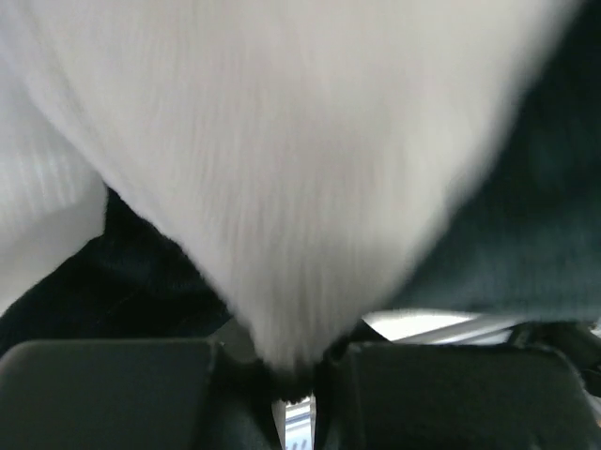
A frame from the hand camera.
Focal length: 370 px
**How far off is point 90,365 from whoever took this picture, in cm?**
3.3 cm.

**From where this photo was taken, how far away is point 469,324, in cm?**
40.0 cm.

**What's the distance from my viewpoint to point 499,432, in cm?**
2.8 cm.

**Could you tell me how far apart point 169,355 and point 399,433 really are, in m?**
0.021 m.

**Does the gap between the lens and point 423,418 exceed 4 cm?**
No.

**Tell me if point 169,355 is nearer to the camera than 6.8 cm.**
Yes.

